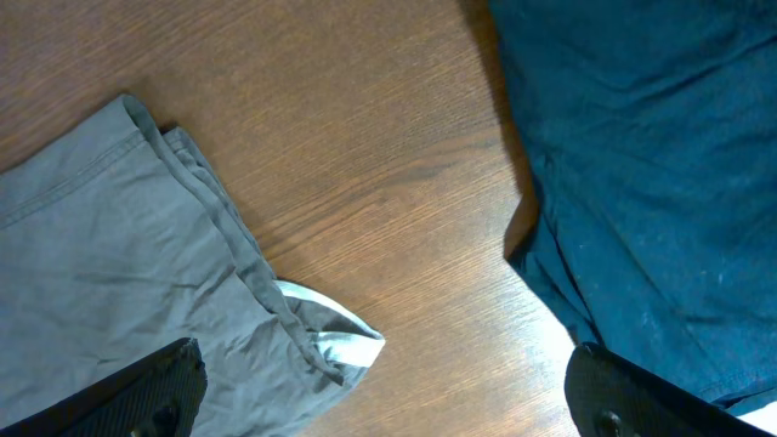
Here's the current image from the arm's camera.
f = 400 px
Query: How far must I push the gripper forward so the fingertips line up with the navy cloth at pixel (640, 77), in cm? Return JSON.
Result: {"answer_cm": 20.9}
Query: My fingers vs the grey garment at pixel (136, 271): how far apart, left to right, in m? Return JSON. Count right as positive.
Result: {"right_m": -0.212}
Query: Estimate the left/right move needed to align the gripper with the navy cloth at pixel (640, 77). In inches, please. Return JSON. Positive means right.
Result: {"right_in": 6.8}
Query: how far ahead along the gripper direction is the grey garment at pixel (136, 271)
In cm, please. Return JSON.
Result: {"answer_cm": 20.9}
